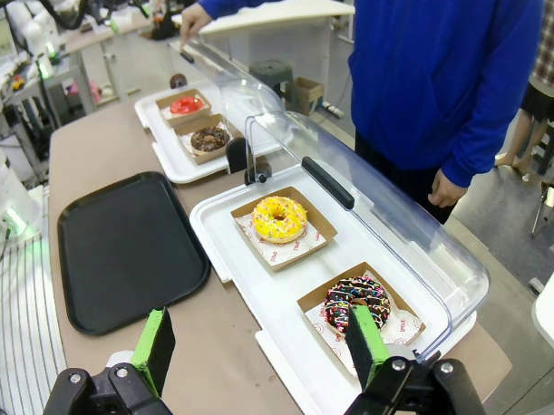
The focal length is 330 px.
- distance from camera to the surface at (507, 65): 41 cm.
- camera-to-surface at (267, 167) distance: 62 cm.
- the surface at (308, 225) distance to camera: 57 cm.
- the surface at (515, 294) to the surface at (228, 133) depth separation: 53 cm.
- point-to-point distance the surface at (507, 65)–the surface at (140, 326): 72 cm.
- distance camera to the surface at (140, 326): 45 cm.
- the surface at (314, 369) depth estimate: 40 cm.
